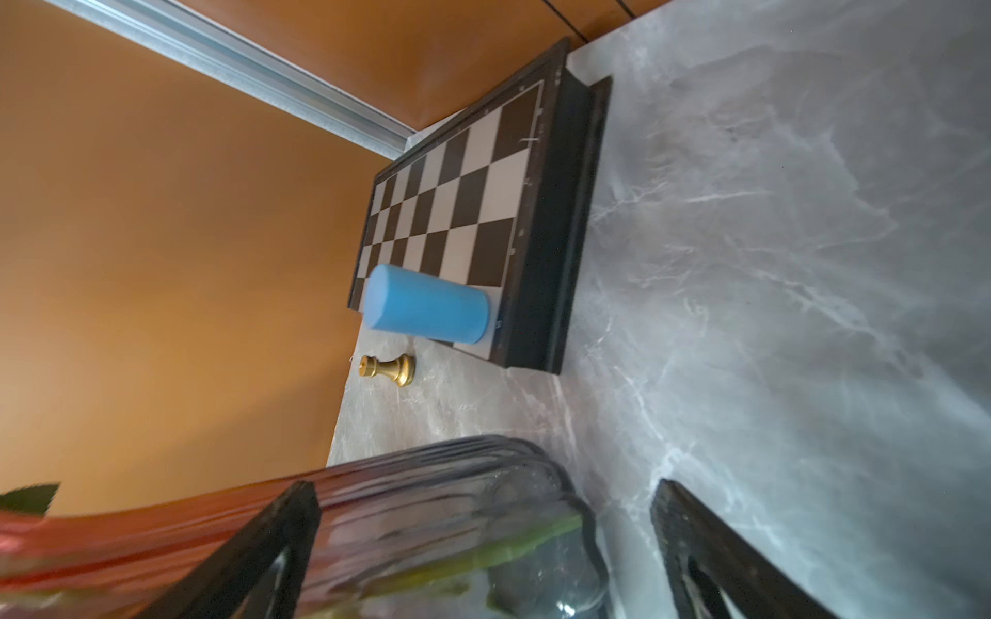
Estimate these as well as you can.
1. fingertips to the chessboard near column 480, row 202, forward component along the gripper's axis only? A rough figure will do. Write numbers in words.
One hundred fifty-three millimetres.
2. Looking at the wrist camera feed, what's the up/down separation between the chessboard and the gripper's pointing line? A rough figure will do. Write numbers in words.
Up forty-four millimetres.
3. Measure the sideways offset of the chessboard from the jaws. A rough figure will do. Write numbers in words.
Left five millimetres.
